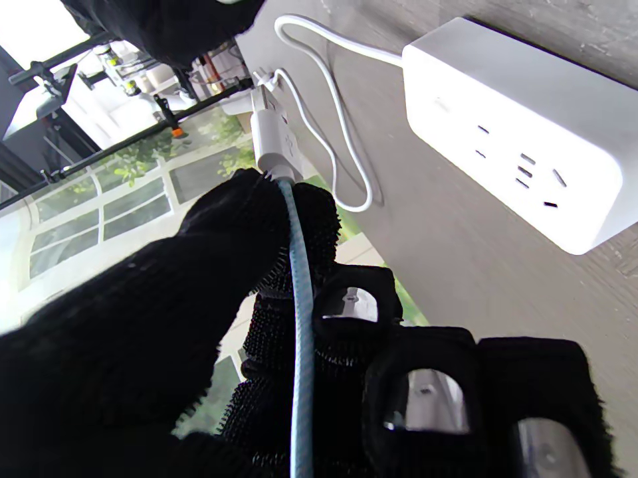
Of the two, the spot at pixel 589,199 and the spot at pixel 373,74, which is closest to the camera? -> spot at pixel 589,199
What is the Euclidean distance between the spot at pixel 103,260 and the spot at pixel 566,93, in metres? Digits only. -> 0.817
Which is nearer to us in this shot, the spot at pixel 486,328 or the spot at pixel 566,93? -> spot at pixel 566,93
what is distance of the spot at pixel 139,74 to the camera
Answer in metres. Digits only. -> 1.835
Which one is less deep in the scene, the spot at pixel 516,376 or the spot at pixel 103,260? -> spot at pixel 516,376
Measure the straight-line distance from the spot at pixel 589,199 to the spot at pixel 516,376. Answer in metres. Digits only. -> 0.078
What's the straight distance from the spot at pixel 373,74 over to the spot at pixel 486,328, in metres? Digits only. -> 0.241
